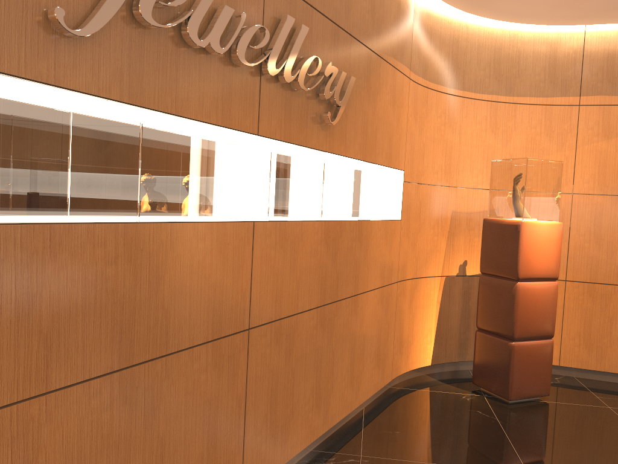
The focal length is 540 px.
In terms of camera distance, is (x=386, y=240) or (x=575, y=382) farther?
(x=575, y=382)

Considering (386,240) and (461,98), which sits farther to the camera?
(461,98)

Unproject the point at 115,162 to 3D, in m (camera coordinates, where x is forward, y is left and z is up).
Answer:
(1.79, 0.65, 0.23)

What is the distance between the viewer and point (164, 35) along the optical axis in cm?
194

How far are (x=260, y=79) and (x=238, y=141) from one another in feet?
1.12

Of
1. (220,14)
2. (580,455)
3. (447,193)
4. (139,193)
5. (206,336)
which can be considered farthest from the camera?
(447,193)

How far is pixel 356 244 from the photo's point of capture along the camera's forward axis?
3.62m

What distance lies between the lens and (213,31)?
2098 millimetres

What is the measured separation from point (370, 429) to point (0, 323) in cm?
282

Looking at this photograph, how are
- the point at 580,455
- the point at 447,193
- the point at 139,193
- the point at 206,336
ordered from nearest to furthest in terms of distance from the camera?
the point at 139,193 → the point at 206,336 → the point at 580,455 → the point at 447,193

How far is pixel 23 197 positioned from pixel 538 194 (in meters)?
3.87

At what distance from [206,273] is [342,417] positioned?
186 cm

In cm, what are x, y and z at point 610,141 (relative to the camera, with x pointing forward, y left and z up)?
(498, -280, 84)

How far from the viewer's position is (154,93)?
6.29 ft

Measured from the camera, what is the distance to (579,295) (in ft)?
16.7

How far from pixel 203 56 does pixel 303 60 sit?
765 millimetres

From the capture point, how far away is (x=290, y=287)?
288cm

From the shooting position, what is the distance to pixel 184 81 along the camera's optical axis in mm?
2050

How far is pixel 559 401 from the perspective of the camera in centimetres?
448

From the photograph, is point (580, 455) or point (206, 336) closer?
point (206, 336)

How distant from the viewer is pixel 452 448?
349 centimetres

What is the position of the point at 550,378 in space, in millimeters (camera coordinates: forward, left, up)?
(4485, -2021, -1227)

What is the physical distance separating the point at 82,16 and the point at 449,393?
4.02 m
